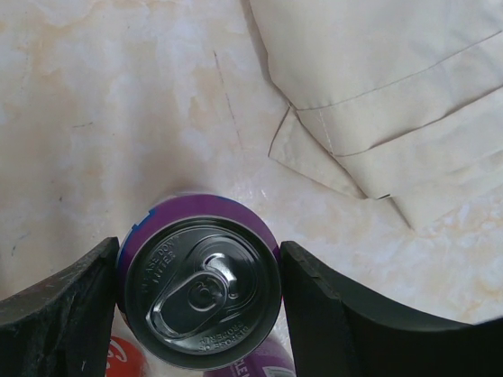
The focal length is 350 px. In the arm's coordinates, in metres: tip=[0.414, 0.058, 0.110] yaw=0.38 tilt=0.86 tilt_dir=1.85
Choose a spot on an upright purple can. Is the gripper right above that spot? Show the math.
Upright purple can: pixel (201, 291)
Spot straight below the gripper: (205, 247)
Error right in the image ≈ -0.004 m
Error up in the image ≈ -0.011 m
Image right, in the arm's axes = (cos(yaw), sin(yaw)) = (cos(0.38), sin(0.38)) = (0.929, 0.371)
Image up, in the arm's axes = (-sin(yaw), cos(yaw)) = (-0.371, 0.929)
Move = error right * image right + error up * image up = -0.004 * (0.929, 0.371) + (-0.011) * (-0.371, 0.929) = (0.000, -0.012) m
New position = tip + move = (0.414, 0.058) + (0.000, -0.012) = (0.414, 0.046) m
Distance to move = sqrt(0.000^2 + (-0.012)^2) = 0.012 m
Lined up (within 0.02 m)? 0.012 < 0.02, so yes
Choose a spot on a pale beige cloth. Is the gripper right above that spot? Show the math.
Pale beige cloth: pixel (395, 79)
Spot straight below the gripper: (205, 247)
Error right in the image ≈ 0.117 m
Error up in the image ≈ 0.092 m
Image right, in the arm's axes = (cos(yaw), sin(yaw)) = (cos(0.38), sin(0.38)) = (0.929, 0.371)
Image up, in the arm's axes = (-sin(yaw), cos(yaw)) = (-0.371, 0.929)
Move = error right * image right + error up * image up = 0.117 * (0.929, 0.371) + 0.092 * (-0.371, 0.929) = (0.075, 0.129) m
New position = tip + move = (0.414, 0.058) + (0.075, 0.129) = (0.489, 0.187) m
Distance to move = sqrt(0.075^2 + 0.129^2) = 0.149 m
Lined up (within 0.02 m)? 0.149 >= 0.02, so no
